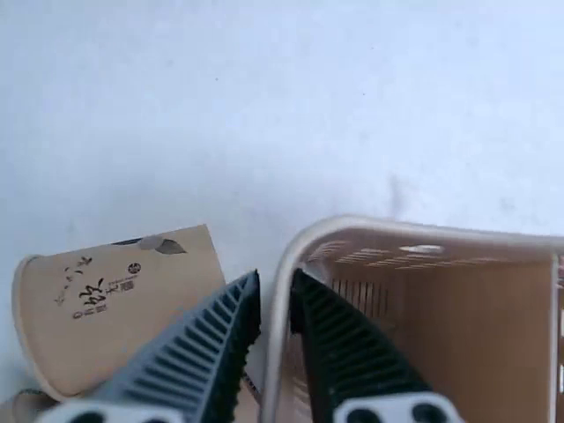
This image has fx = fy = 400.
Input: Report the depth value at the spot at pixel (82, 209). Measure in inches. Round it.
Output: The camera is 9 in from the spot at pixel (82, 209).
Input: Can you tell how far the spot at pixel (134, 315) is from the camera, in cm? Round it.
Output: Approximately 18 cm.
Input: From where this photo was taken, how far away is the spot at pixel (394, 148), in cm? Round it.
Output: It's 23 cm away.
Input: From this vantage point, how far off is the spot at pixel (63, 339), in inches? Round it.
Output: About 7 in from the camera.
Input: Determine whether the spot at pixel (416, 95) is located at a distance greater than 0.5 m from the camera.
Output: no
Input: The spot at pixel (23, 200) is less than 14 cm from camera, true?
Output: no
